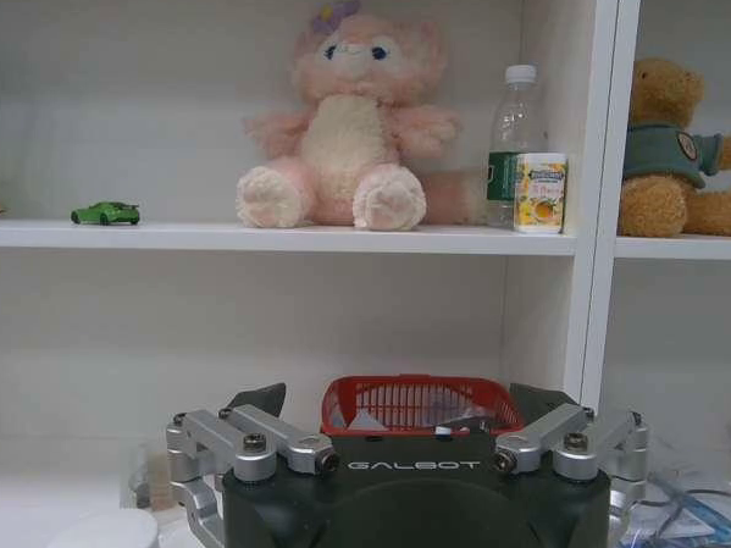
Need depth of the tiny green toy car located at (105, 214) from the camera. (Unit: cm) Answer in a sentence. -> The z-distance from the camera to the tiny green toy car located at (105, 214) is 51.2 cm.
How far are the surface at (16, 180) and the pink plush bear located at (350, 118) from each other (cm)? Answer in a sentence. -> From the surface at (16, 180) to the pink plush bear located at (350, 118) it is 50.9 cm.
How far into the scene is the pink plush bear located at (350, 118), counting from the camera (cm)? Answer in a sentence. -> Seen from the camera, the pink plush bear located at (350, 118) lies at a depth of 55.2 cm.
